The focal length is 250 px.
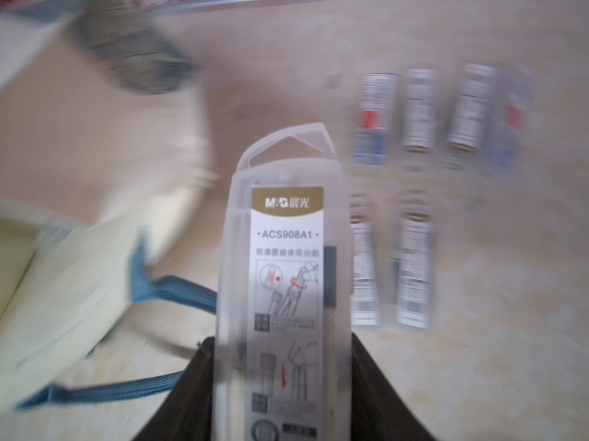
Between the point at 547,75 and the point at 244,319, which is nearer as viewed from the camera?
the point at 244,319

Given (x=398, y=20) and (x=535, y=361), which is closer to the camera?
(x=535, y=361)

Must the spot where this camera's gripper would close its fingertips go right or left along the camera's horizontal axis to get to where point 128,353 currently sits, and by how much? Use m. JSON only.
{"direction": "left", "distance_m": 0.206}

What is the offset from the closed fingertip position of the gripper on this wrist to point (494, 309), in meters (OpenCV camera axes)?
(0.210, 0.036, 0.175)

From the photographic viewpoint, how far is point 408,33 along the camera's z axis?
0.379 meters

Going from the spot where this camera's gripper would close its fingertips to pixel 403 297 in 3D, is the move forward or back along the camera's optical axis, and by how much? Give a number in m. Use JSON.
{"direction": "forward", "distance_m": 0.186}

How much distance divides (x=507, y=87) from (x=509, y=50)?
0.058 meters

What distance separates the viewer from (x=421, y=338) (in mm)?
271

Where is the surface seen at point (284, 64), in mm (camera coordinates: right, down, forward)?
(-18, -235, 396)

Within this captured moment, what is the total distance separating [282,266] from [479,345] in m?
0.283

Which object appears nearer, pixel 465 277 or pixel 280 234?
pixel 280 234

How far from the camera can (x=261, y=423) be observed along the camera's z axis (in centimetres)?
7.0

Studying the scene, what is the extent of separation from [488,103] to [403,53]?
12.9 centimetres

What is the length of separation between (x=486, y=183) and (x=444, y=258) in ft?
0.323

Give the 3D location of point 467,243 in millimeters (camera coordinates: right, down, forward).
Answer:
(190, 24, 290)

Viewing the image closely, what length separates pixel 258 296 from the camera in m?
0.078

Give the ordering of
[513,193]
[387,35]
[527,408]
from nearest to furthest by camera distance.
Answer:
[527,408] < [513,193] < [387,35]

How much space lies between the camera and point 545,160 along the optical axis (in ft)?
0.996

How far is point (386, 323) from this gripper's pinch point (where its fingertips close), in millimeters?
216

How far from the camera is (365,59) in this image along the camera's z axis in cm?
37.6

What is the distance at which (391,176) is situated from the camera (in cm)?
31.6

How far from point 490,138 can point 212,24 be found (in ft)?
1.593

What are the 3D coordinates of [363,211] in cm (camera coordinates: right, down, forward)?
(8.4, -1.0, 31.1)

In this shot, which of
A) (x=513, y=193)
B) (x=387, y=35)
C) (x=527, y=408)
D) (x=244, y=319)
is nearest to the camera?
(x=244, y=319)

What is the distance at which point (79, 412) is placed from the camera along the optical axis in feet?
0.972

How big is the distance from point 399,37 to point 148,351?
21.16 inches

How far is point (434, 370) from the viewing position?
262mm
